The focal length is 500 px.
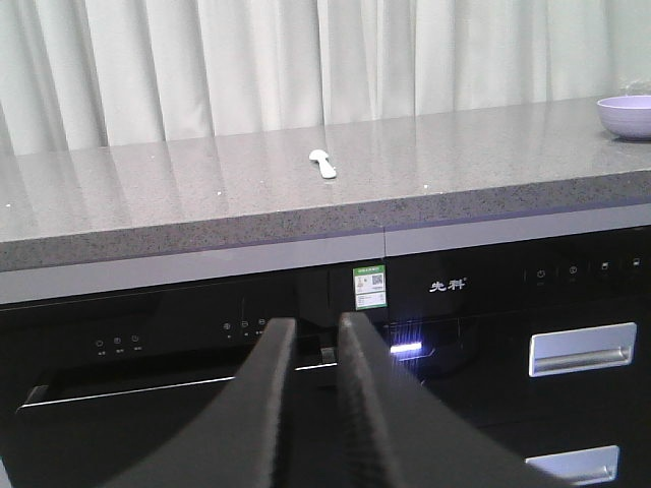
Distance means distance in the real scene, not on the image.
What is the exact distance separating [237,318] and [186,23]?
0.768 m

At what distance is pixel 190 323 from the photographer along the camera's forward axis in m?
0.710

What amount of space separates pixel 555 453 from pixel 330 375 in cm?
43.6

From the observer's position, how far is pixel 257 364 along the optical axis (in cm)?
9.3

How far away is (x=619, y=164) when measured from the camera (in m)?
0.703

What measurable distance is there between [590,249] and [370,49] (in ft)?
2.370

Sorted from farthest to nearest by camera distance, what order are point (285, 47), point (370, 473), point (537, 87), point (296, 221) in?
point (537, 87) > point (285, 47) > point (296, 221) > point (370, 473)

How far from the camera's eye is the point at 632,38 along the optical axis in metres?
1.265

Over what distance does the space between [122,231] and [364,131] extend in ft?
2.086

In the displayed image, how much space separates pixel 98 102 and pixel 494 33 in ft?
3.217

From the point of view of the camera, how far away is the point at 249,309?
712 millimetres

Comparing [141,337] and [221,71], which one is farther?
[221,71]

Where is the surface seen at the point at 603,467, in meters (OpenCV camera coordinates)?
(0.496, 0.418, 0.870)

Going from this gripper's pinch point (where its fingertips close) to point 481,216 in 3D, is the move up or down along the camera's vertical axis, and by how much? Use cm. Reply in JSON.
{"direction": "up", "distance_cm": 3.9}

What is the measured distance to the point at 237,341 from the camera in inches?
28.63

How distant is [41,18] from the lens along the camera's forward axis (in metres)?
1.163

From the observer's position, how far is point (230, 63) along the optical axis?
1.201 meters

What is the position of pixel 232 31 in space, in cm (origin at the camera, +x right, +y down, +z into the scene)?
(-18.8, -44.6, 117.9)

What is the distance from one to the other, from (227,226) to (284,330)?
56.1cm

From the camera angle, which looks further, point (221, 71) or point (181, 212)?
point (221, 71)

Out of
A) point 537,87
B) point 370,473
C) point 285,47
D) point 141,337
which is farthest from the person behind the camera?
point 537,87

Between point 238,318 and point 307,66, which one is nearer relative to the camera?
point 238,318

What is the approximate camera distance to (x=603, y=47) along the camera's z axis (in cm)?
124.8

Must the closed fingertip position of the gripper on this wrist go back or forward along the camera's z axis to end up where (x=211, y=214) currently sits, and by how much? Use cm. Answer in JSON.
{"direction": "forward", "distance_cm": 55.3}

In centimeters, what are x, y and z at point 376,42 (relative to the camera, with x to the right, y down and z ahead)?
(15.1, -42.9, 120.4)

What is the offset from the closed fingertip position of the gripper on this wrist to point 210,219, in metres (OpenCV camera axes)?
(-0.134, -0.035, 0.535)

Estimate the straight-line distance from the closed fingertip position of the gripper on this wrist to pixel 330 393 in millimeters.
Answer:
689
